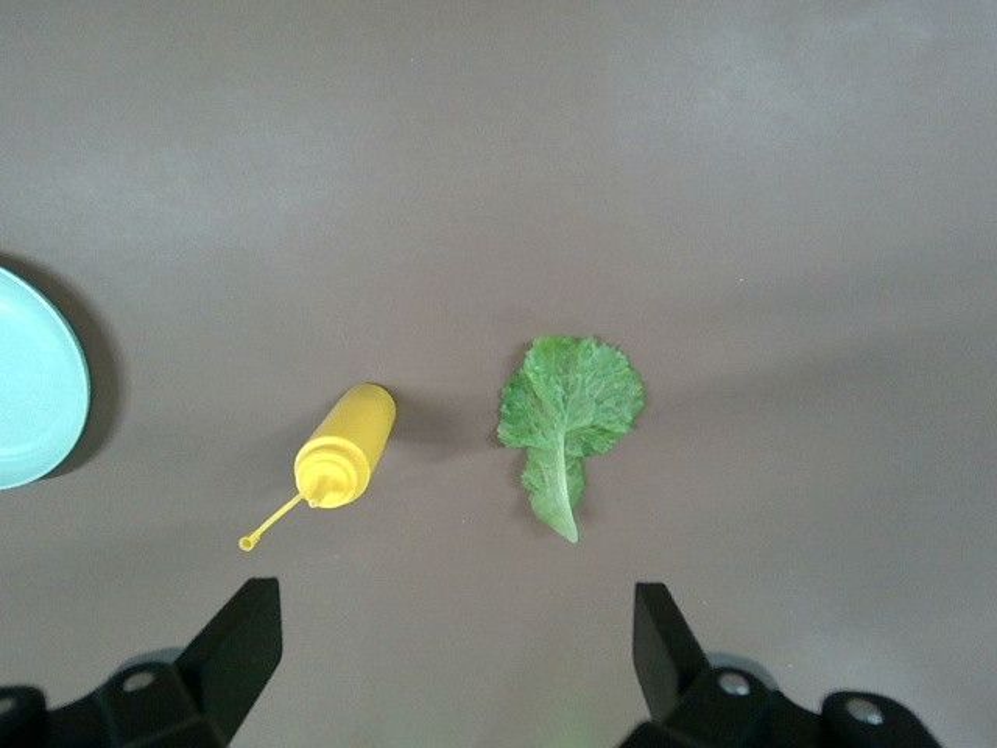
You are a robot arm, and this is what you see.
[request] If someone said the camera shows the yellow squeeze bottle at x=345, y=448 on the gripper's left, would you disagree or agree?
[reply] agree
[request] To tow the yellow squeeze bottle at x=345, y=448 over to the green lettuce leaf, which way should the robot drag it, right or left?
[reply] right
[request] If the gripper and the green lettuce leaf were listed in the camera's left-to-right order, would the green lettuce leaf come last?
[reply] yes
